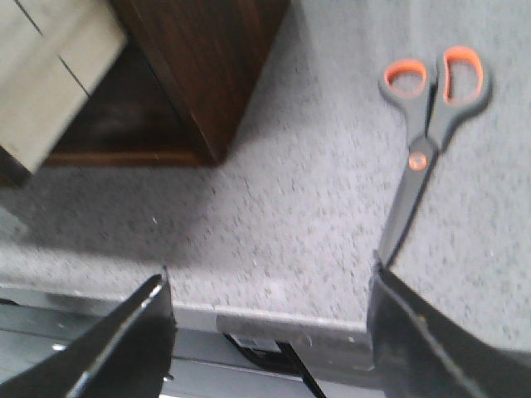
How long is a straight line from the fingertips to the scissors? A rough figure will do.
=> approximately 0.22 meters
